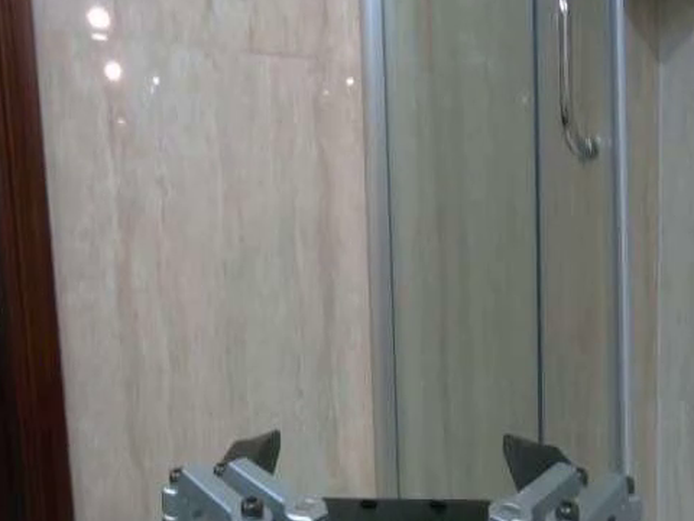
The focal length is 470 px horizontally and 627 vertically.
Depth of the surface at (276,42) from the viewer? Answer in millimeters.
around 844 mm
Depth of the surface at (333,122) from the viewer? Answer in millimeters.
around 885 mm
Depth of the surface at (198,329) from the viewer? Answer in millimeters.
around 798 mm
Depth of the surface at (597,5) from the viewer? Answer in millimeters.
around 507 mm
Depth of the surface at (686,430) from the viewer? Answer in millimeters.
around 1179 mm
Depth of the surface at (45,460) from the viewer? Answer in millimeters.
around 701 mm
